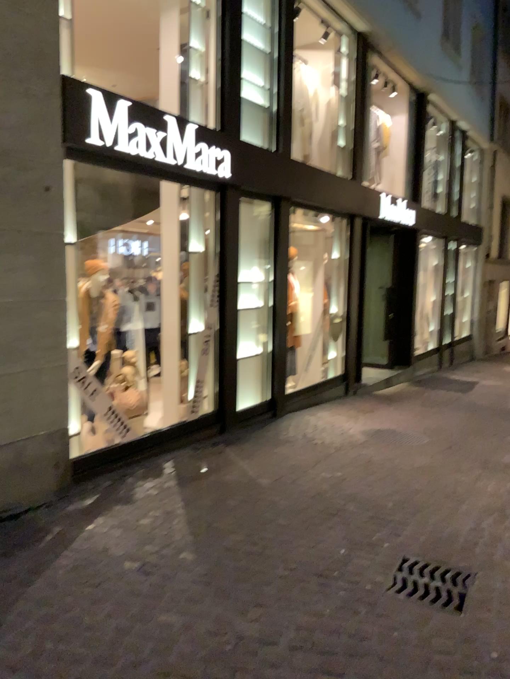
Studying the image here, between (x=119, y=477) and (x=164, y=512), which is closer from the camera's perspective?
(x=164, y=512)

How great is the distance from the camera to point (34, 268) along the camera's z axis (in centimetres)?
360

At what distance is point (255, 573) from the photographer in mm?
2885

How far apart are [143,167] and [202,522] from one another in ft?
8.84

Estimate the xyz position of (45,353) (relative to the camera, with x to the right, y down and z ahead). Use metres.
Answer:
(-1.37, 0.14, 3.71)

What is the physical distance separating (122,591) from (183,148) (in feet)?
11.5

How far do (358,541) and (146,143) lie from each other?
3.26m

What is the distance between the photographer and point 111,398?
4523mm

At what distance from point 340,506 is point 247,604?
4.66ft

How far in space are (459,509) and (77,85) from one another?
153 inches

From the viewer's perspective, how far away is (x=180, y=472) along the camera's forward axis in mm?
4402

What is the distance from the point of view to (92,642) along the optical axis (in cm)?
226

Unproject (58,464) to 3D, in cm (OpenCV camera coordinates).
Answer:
(-134, 90, 386)

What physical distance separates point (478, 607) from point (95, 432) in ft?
9.64

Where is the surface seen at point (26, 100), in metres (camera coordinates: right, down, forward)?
(-1.40, -1.43, 3.48)

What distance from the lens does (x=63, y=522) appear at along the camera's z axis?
3363mm

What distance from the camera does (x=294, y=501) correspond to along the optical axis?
3914 mm

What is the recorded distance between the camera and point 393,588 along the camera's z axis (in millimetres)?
2795

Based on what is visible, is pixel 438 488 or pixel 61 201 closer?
pixel 61 201

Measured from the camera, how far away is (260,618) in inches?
97.4
